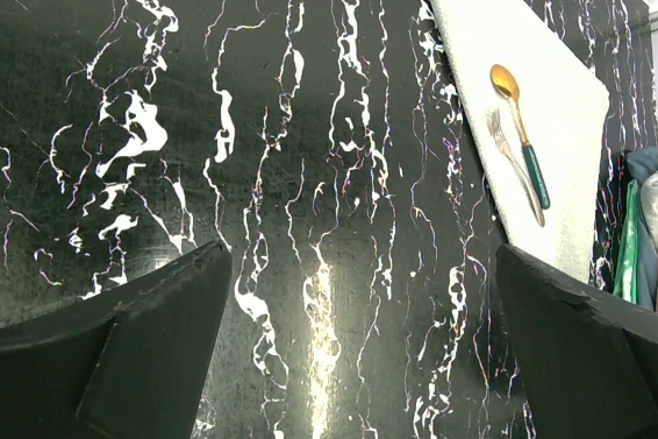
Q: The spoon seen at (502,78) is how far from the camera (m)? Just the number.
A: 0.53
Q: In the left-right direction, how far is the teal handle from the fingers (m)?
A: 0.20 right
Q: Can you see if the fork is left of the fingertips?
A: No
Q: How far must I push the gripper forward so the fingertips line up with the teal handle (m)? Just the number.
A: 0.30
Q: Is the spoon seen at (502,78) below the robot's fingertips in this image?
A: No
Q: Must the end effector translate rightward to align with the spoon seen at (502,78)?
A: Yes
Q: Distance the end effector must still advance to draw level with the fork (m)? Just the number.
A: 0.31
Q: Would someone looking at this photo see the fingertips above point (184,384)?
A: Yes
